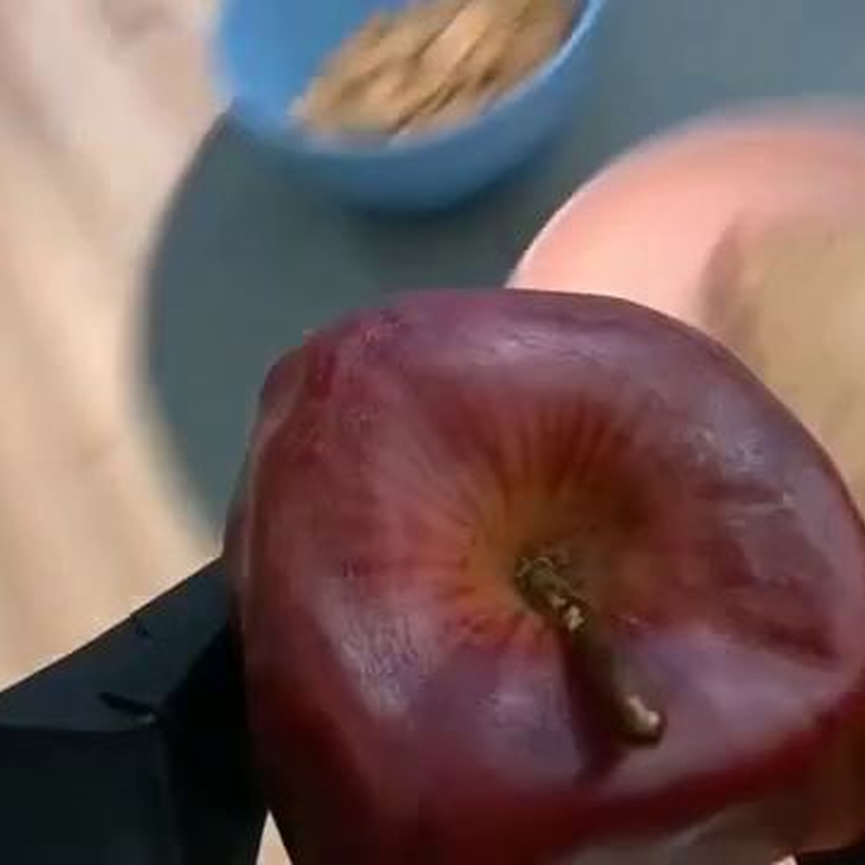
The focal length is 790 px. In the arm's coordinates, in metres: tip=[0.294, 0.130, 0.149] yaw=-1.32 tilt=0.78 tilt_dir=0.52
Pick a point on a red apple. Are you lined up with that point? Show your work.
Red apple: at (565, 565)
Going straight down, the gripper lands at: (533, 563)
Gap right in the image ≈ 0.009 m
Gap up in the image ≈ -0.009 m
Image right, in the arm's axes = (cos(yaw), sin(yaw)) = (cos(-1.32), sin(-1.32)) = (0.248, -0.969)
Image up, in the arm's axes = (-sin(yaw), cos(yaw)) = (0.969, 0.248)
Move = gap right * image right + gap up * image up = 0.009 * (0.248, -0.969) + (-0.009) * (0.969, 0.248) = (-0.006, -0.011) m
New position = tip + move = (0.294, 0.130) + (-0.006, -0.011) = (0.288, 0.119) m
Length of the move = sqrt((-0.006)^2 + (-0.011)^2) = 0.013 m
Lined up (within 0.02 m)? 0.013 < 0.02, so yes
